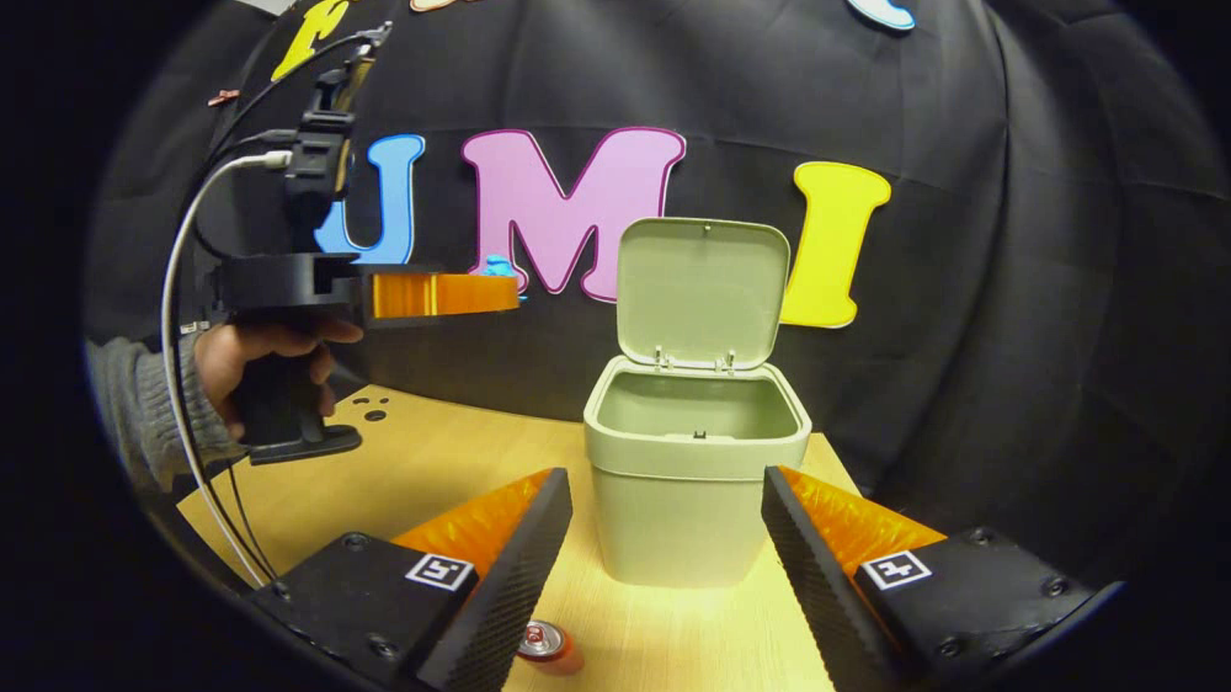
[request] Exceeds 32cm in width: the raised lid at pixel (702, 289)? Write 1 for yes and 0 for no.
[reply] 0
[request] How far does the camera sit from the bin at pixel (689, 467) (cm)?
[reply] It's about 28.6cm away.
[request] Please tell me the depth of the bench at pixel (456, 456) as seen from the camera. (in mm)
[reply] Maybe 594mm.
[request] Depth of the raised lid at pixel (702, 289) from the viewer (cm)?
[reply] Close to 44.6cm.
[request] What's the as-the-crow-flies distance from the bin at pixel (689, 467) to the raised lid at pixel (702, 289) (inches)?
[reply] That's roughly 9.1in.
